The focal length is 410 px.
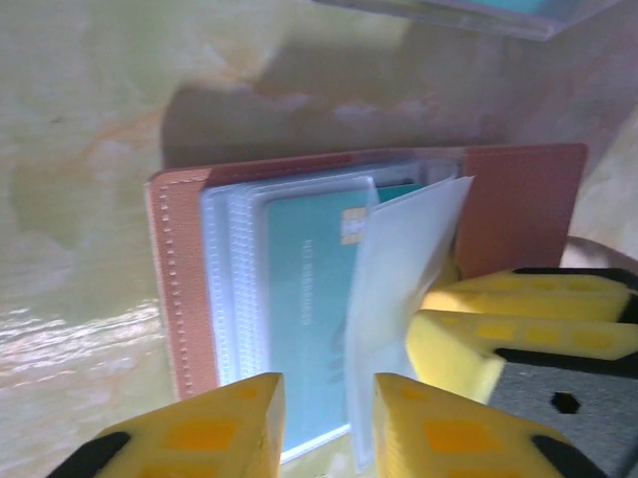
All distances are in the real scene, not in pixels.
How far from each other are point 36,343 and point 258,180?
0.07 metres

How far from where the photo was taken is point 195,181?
0.10 metres

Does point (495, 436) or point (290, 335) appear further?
point (290, 335)

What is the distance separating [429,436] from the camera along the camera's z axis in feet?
0.21

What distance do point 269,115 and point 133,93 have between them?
0.03 metres

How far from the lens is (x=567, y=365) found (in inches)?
3.73

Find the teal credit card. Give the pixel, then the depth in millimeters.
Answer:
(308, 313), 122 millimeters

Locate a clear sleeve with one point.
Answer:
(407, 260)

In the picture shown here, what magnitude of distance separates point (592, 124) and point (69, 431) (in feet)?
0.77

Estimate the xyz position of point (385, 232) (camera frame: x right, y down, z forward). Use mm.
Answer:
(20, -2, 123)

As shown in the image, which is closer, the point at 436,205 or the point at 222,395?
the point at 222,395

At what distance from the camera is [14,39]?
0.08m

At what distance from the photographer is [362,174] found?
115mm

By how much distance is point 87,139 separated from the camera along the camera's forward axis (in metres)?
0.09

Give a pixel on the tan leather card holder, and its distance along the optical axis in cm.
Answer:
(522, 198), 15.3 cm

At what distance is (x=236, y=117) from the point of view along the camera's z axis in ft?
0.35

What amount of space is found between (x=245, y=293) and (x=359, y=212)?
0.128 feet

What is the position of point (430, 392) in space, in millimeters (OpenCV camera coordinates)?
(22, 30, 79)

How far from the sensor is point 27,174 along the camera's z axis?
8.9 cm
